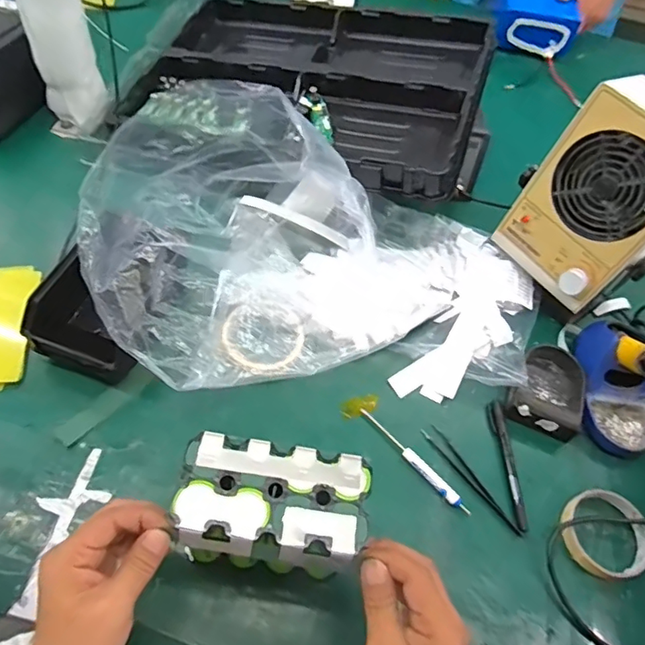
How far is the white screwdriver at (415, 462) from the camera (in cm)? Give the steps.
Edges: (363, 409), (470, 515)
True size parallel to the image plane ≈ 15.6 cm
Size in pixels = sqrt((470 - 363)^2 + (515 - 409)^2) = 151 px
Focal length ≈ 510 px
Distance = focal length * true size / size in pixels = 510 * 15.6 / 151 = 52.7 cm
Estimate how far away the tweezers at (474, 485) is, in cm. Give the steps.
Edges: (422, 429), (520, 536)
True size parallel to the image plane ≈ 15.1 cm
Size in pixels = sqrt((520 - 422)^2 + (536 - 429)^2) = 145 px
Distance = focal length * true size / size in pixels = 510 * 15.1 / 145 = 53.1 cm
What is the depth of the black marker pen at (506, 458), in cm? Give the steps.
Edges: (492, 401), (524, 533)
True size parallel to the image plane ≈ 14.4 cm
Size in pixels = sqrt((524 - 492)^2 + (533 - 401)^2) = 136 px
Distance = focal length * true size / size in pixels = 510 * 14.4 / 136 = 54.0 cm
